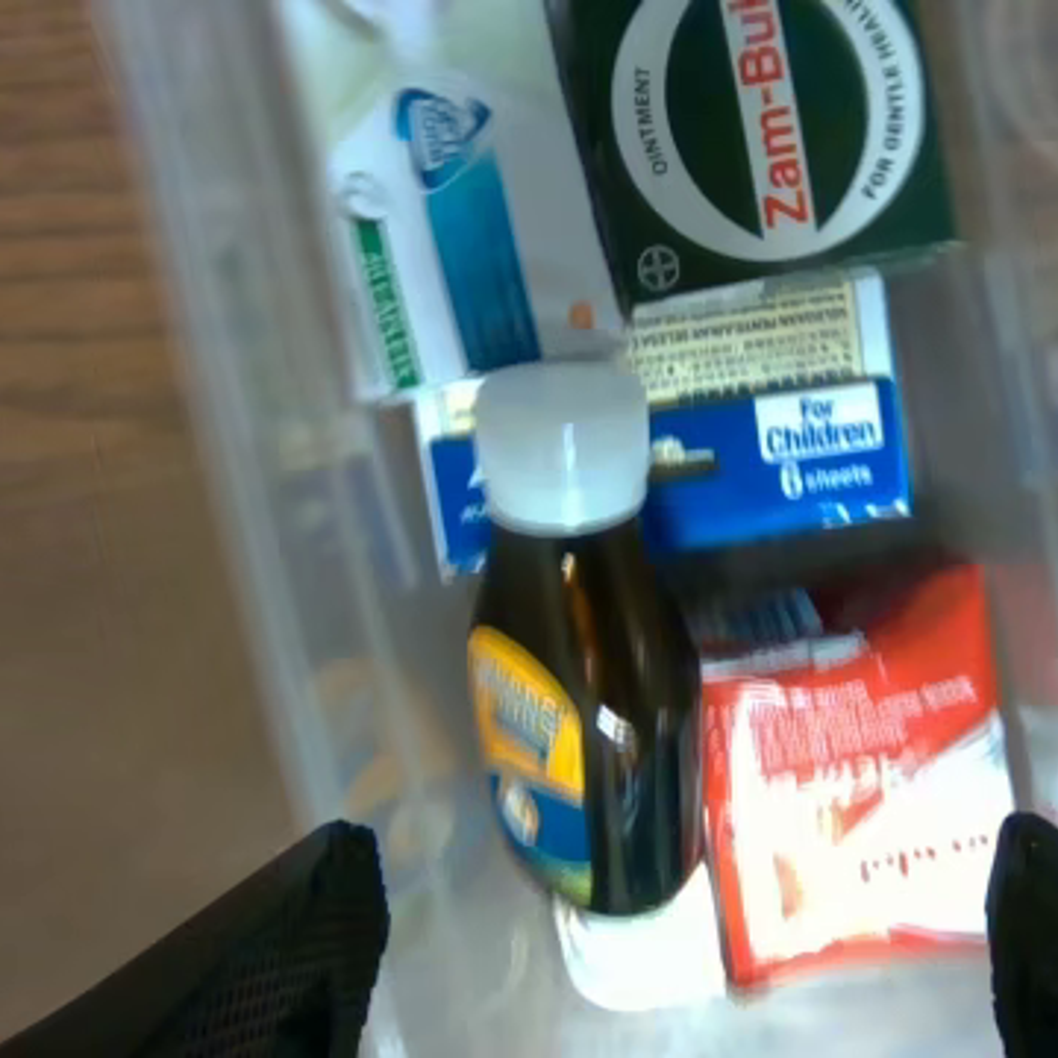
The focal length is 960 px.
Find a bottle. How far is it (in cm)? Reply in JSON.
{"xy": [580, 650], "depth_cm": 16.9}
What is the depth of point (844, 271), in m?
0.180
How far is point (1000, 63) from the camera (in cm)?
22.4
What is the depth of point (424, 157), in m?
0.162
